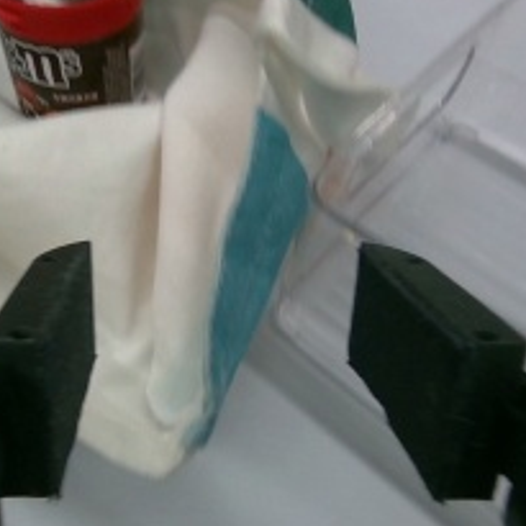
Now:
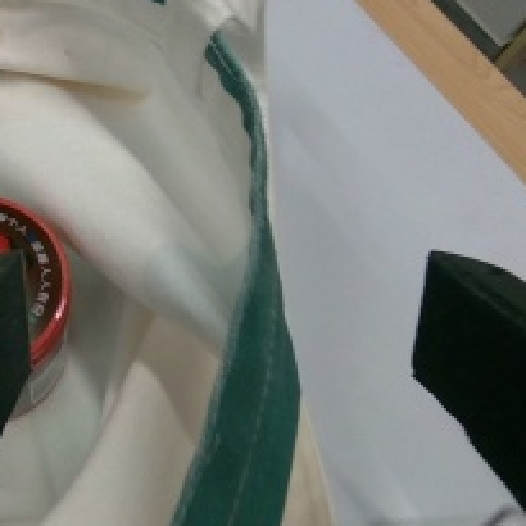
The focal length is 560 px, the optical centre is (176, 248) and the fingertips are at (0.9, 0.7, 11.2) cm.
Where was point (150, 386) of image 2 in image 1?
[224, 26]
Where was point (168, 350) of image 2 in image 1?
out of view
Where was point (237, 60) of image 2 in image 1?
out of view
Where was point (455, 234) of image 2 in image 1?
out of view
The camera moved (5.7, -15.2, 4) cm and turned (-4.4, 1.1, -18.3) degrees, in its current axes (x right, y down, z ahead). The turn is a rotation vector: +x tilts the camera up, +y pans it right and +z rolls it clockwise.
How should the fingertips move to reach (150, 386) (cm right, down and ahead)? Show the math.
In image 1: (224, 26)
Lens distortion: small
Corrected for the turn = (224, 26) rotated by (4.4, -1.1, 18.3) degrees = (291, 2)
Parallax in y = 2 − 386 = -384 px
Pixels from centre = 2 − 248 = -246 px
Depth = (focal length × move down − pixels from centre × move ahead) / parallax = (560 × (-15.2) − (-246) × 4) / (-384) = (-8512 − (-984)) / (-384) = -7528 / (-384) = 19.6 cm
Right of the camera = (x − centre x) × depth / focal length = (150 − 176) × 19.6 / 560 = -0.9 cm
Down from the camera = (y − centre y) × depth / focal length = (386 − 248) × 19.6 / 560 = 4.8 cm
From the fingertips = (right, down, depth) − fingertips = (-0.9, 4.8, 19.6) − (0.9, 0.7, 11.2) = (-1.8, 4.1, 8.4) cm
Is that point where the fingertips would close? no
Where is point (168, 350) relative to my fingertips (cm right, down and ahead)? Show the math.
In image 1: out of view, so can't triangulate
Depth ≈ 20.2 cm
Right of the camera = (x − centre x) × depth / focal length = (168 − 176) × 20.2 / 560 = -0.3 cm
Down from the camera = (y − centre y) × depth / focal length = (350 − 248) × 20.2 / 560 = 3.7 cm
From the fingertips = (right, down, depth) − fingertips = (-0.3, 3.7, 20.2) − (0.9, 0.7, 11.2) = (-1.2, 3.0, 9.0) cm
Is that point where the fingertips would close? no
